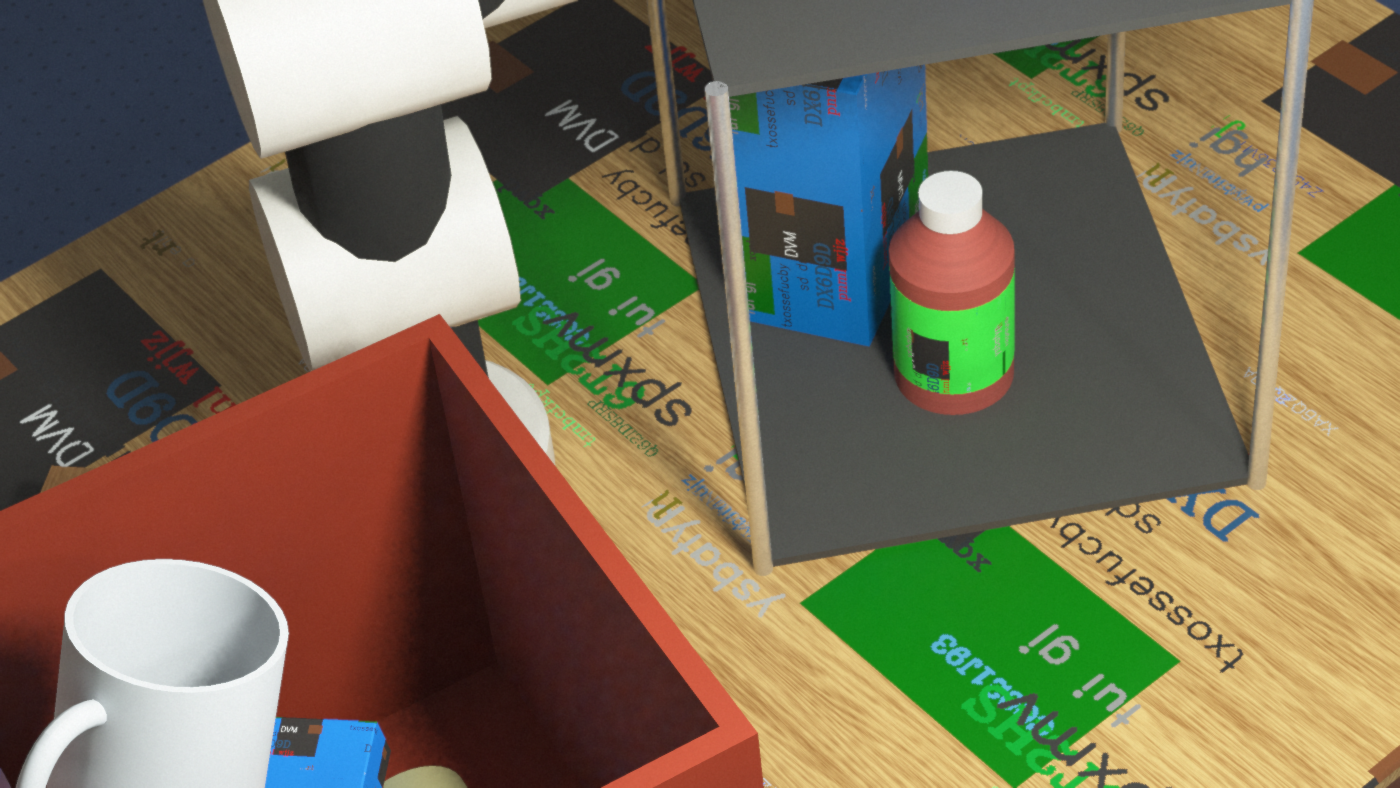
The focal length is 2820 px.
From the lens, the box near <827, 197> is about 1.38 m away.
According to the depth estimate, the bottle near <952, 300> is 1.35 m from the camera.
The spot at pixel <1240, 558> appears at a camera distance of 1.34 m.
